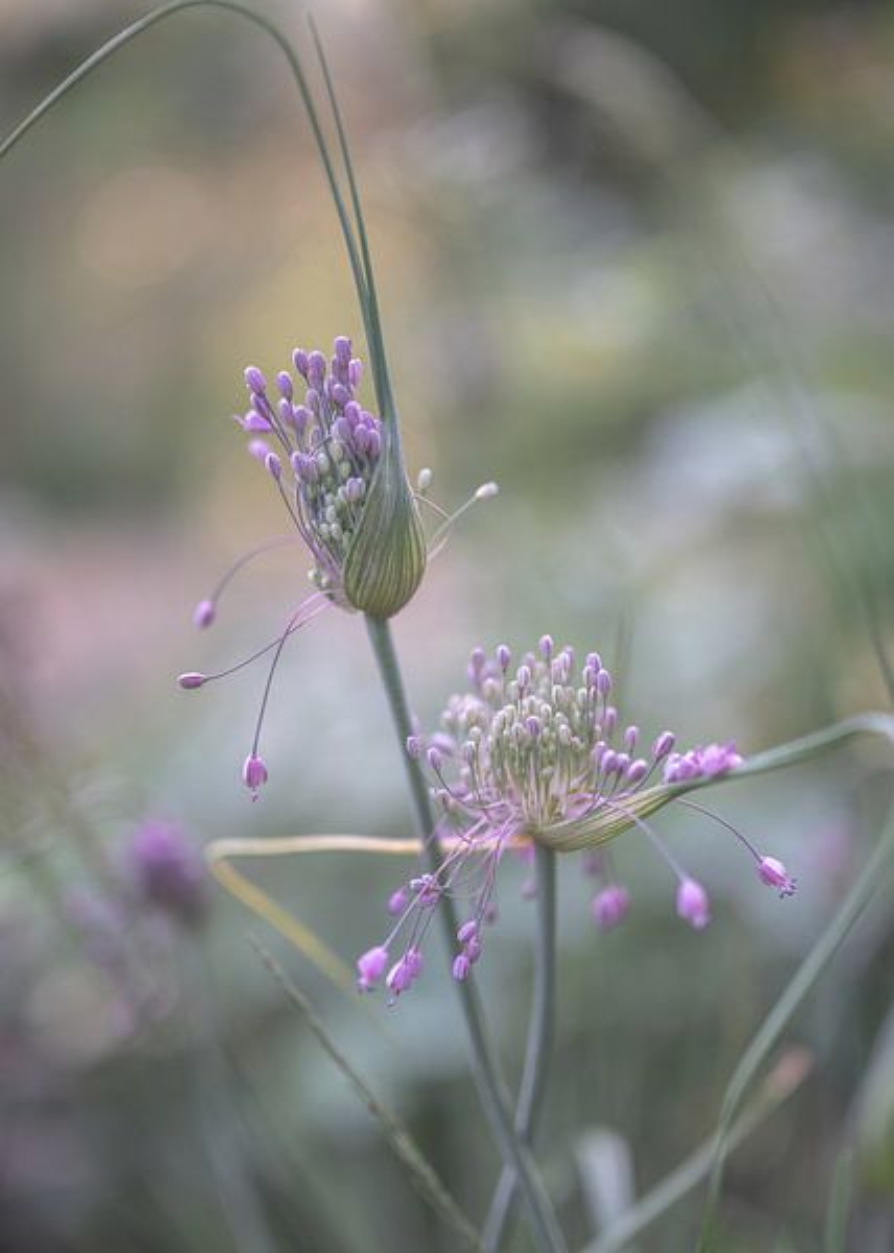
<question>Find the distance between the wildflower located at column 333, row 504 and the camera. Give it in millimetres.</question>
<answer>275 millimetres</answer>
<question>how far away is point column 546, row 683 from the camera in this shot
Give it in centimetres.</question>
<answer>28.8 centimetres</answer>
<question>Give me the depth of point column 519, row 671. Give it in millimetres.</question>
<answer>286 millimetres</answer>
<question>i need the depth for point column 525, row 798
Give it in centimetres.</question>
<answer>28.0 centimetres</answer>
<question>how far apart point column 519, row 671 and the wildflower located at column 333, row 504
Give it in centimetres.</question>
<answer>3.5 centimetres</answer>
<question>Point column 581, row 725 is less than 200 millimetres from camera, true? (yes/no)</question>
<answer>no</answer>
